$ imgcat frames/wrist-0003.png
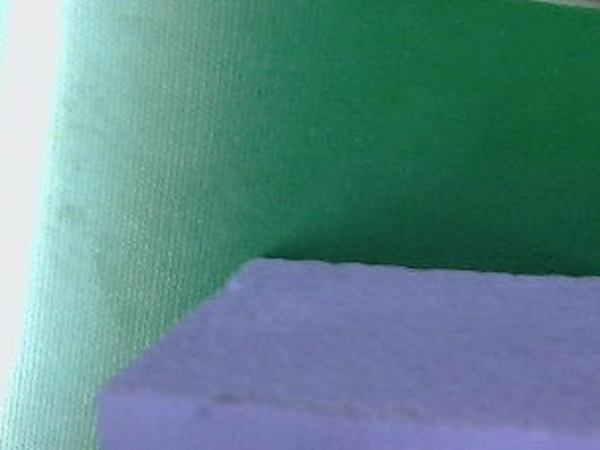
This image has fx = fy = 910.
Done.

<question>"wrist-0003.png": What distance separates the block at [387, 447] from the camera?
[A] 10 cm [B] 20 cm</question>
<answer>A</answer>
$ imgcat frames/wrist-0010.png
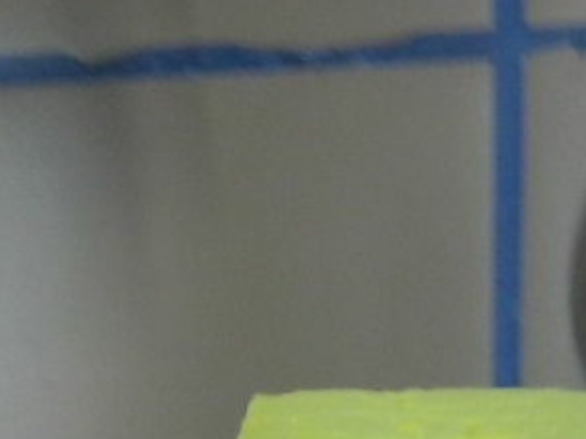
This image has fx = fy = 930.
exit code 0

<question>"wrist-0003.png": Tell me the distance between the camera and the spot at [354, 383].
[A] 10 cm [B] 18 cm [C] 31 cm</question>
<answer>A</answer>
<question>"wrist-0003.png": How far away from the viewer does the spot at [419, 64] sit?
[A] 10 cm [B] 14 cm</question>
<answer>B</answer>
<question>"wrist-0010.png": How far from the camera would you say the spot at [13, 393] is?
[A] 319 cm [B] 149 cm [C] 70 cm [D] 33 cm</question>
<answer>D</answer>
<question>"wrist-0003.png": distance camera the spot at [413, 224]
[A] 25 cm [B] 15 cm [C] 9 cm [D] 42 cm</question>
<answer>B</answer>
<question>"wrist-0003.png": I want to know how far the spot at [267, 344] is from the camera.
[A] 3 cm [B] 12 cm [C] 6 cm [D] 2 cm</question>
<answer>B</answer>
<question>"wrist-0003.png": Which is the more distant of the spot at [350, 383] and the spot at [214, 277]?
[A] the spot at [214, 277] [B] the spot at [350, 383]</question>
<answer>A</answer>
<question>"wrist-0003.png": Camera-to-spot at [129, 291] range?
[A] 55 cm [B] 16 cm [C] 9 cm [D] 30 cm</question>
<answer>B</answer>
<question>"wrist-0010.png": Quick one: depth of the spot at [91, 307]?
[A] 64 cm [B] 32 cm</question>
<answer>B</answer>
